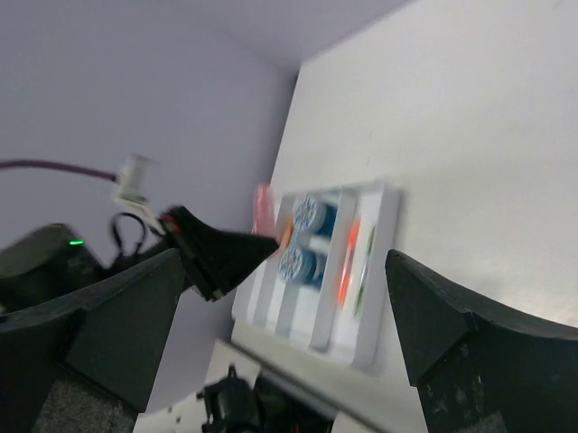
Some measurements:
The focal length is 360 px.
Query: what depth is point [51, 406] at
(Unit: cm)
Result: 7.2 centimetres
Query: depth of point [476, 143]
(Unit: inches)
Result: 18.1 inches
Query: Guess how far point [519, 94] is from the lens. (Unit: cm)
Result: 43.5 centimetres
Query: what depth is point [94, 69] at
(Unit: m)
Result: 0.685 metres
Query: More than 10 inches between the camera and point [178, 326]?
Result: yes
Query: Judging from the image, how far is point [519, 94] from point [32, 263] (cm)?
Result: 53.8 centimetres
